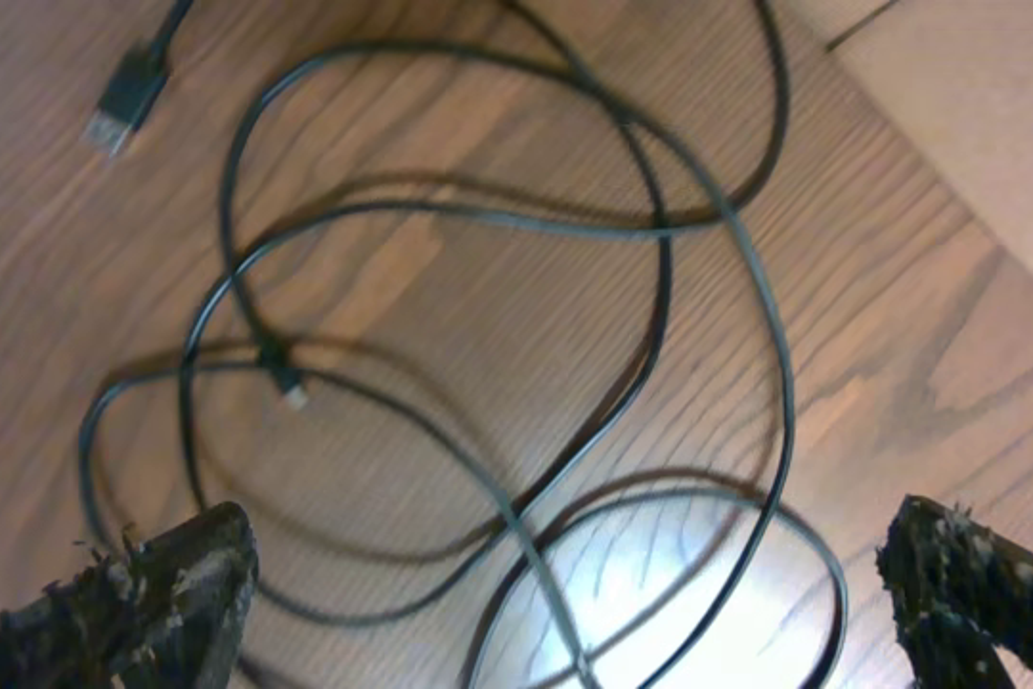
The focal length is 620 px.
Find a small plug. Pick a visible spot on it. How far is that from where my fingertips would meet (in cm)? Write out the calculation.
Where the fingertips would meet: at (561, 569), depth ≈ 9.5 cm
Small plug: at (140, 77), depth ≈ 24.3 cm
Ahead = object depth − fingertip depth = 24.3 − 9.5 = 14.8 cm
Right of the fingertips ≈ -16.6 cm
Down from the fingertips ≈ -13.9 cm
Distance = √(ahead² + right² + down²) = √(14.8² + (-16.6)² + (-13.9)²) = 26.2 cm
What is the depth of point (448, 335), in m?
0.26
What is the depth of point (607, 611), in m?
0.28
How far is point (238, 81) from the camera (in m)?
0.25
